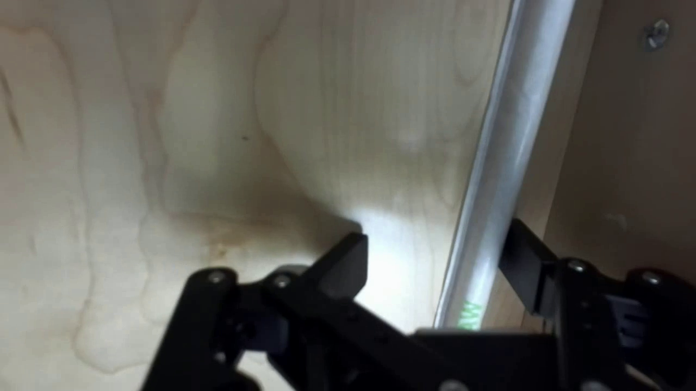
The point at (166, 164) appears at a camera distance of 12 cm.
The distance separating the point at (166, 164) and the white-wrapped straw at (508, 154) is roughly 11 cm.
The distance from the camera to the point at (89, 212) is 13 cm.
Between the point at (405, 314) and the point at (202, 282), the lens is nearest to the point at (202, 282).
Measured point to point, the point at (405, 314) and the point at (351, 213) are 5 cm apart.
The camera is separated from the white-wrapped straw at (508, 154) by 14 cm.
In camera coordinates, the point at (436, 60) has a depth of 13 cm.
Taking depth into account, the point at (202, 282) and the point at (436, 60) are 10 cm apart.
